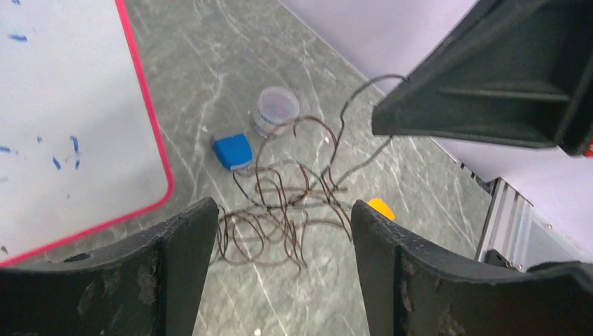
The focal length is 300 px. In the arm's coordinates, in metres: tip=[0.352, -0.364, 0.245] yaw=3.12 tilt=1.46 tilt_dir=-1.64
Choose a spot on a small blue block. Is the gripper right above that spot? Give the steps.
Small blue block: at (231, 147)
Going straight down, the gripper lands at: (213, 289)
Offset right in the image: about -0.007 m, after correcting for the viewing angle (in raw pixels, the point is right of the landing spot)
Offset up in the image: about 0.173 m
Image right, in the arm's axes = (cos(yaw), sin(yaw)) = (cos(3.12), sin(3.12)) = (-1.000, 0.022)
Image up, in the arm's axes = (-sin(yaw), cos(yaw)) = (-0.022, -1.000)
Move = offset right * image right + offset up * image up = -0.007 * (-1.000, 0.022) + 0.173 * (-0.022, -1.000) = (0.003, -0.173) m
New position = tip + move = (0.352, -0.364) + (0.003, -0.173) = (0.355, -0.537) m
Length of the move = sqrt(0.003^2 + (-0.173)^2) = 0.173 m
Lined up (within 0.02 m)? 0.173 >= 0.02, so no
